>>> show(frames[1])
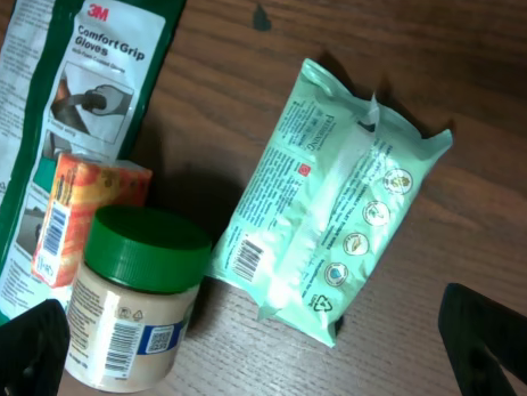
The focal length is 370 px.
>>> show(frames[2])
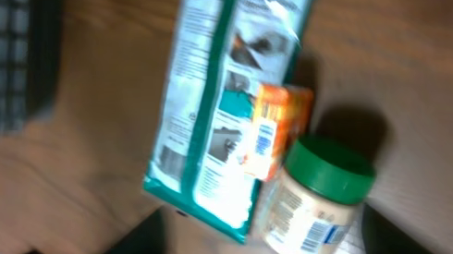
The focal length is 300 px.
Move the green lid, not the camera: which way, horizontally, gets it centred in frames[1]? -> right
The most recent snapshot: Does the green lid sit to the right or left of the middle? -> right
